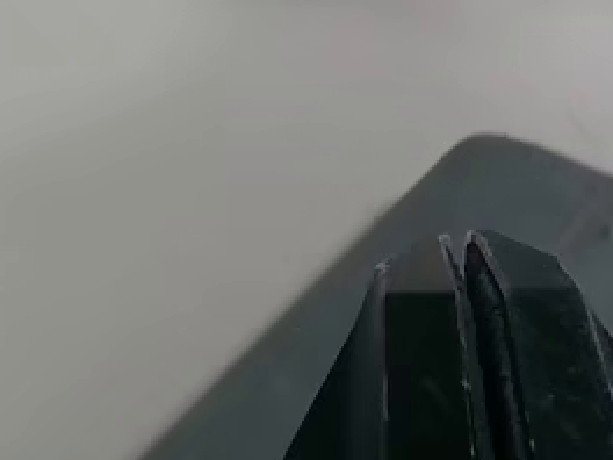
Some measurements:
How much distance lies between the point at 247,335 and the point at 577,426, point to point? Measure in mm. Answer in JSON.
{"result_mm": 158}
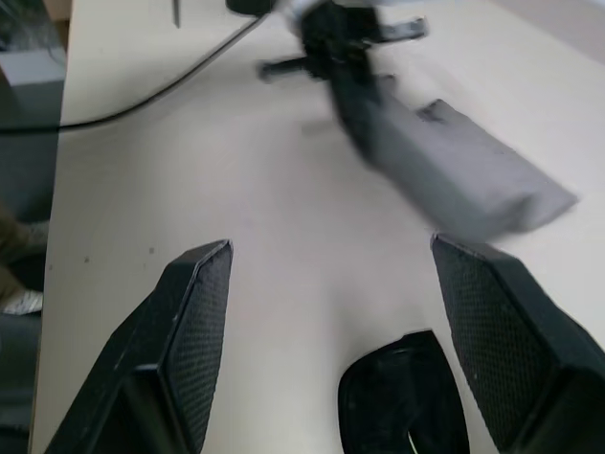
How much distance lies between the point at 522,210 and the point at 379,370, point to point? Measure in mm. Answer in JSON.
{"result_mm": 141}
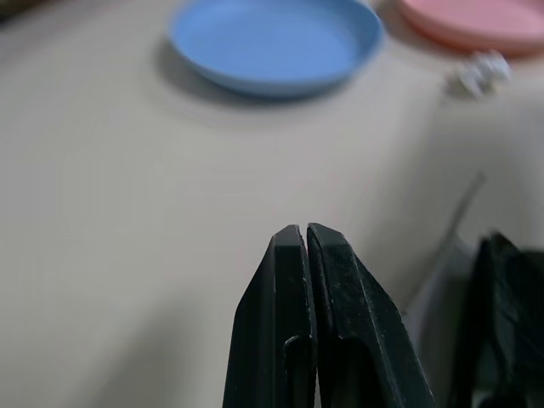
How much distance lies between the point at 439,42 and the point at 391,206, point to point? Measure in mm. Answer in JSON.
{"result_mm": 213}
